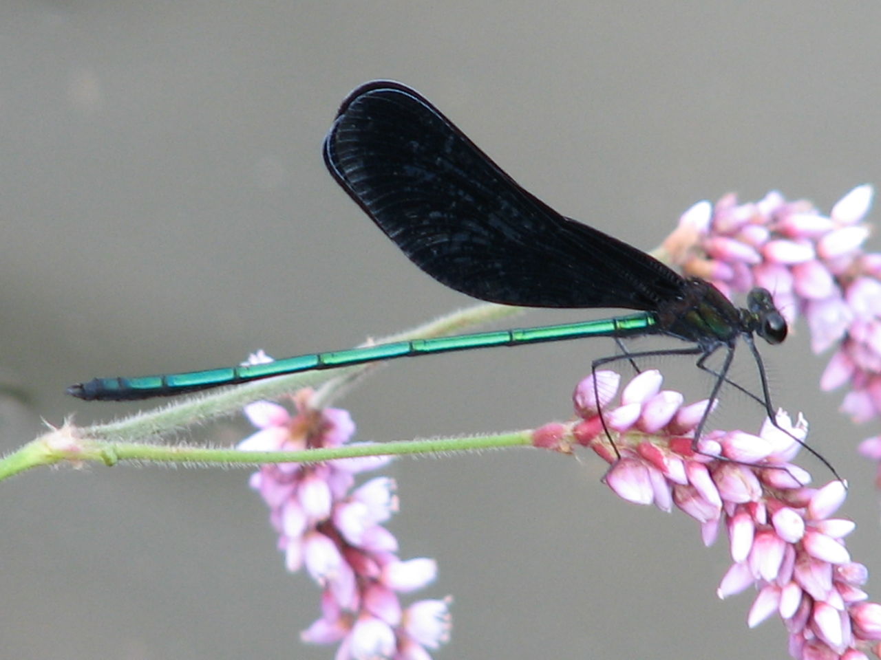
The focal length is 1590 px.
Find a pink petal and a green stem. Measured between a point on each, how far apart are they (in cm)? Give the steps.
Pink petal: at (745, 447), depth ≈ 12.8 cm
Green stem: at (279, 385), depth ≈ 14.1 cm
Difference in the image plane ≈ 3.9 cm
Depth difference = 14.1 − 12.8 = 1.3 cm
Distance = √(difference in the image plane² + depth difference²) = √(3.9² + 1.3²) = 4.1 cm
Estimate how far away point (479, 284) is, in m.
0.153
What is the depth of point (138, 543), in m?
0.197
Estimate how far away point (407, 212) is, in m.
0.150
